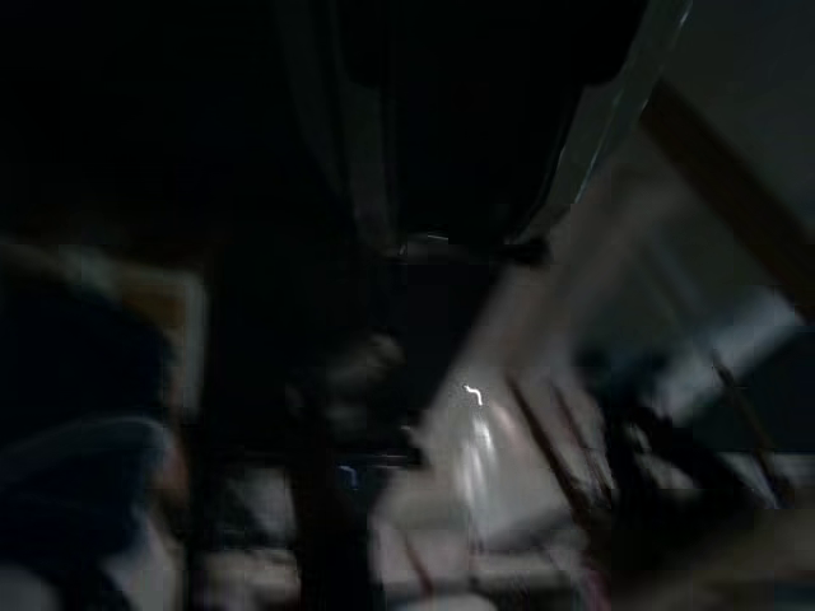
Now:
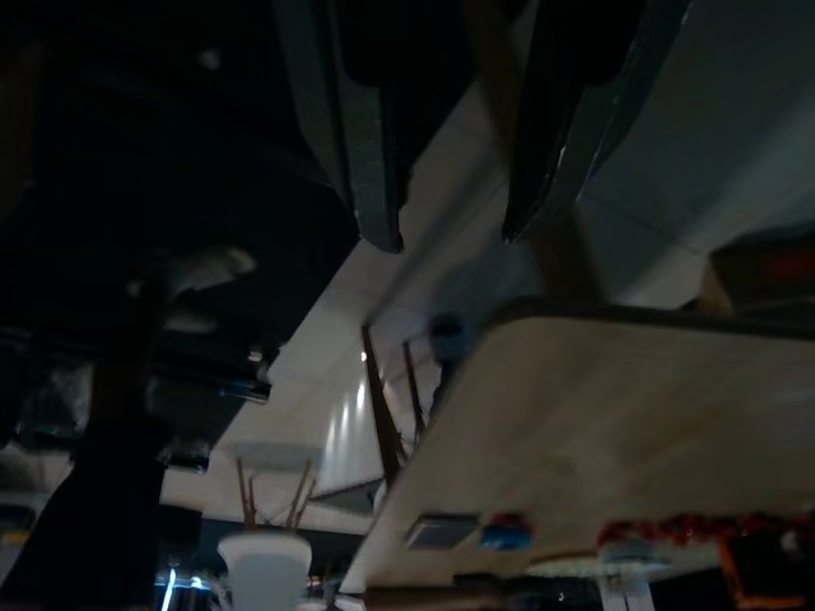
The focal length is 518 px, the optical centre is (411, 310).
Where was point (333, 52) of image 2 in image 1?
on the gripper
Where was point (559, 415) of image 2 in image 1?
out of view
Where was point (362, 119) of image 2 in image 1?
on the gripper
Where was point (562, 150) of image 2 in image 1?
on the gripper
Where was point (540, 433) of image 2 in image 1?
out of view
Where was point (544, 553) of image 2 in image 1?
out of view
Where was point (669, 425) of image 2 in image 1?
out of view
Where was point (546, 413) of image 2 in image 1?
out of view
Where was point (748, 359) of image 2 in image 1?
out of view
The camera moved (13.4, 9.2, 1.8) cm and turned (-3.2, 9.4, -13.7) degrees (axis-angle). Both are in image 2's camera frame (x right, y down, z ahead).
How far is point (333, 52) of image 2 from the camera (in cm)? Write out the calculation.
Match in image 1: it moves with the camera, so can't triangulate
Depth ≈ 6.3 cm
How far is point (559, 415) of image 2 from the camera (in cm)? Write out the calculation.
Match in image 1: out of view, so can't triangulate
Depth ≈ 36.3 cm
